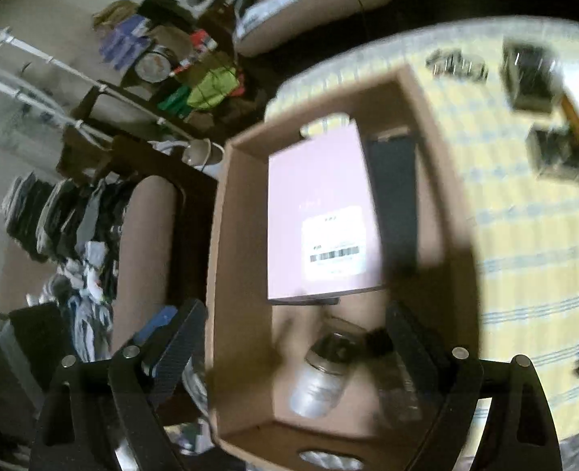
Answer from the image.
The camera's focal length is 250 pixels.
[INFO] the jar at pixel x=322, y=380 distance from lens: 19.7 cm.
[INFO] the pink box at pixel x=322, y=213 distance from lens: 23.3 cm.
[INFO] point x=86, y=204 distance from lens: 62.1 cm.
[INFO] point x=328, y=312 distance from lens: 25.8 cm.
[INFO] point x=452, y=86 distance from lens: 22.6 cm.
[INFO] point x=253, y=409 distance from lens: 23.6 cm.
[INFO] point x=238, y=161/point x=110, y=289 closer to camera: Point x=238, y=161.
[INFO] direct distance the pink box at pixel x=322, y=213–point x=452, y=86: 24.6 cm.
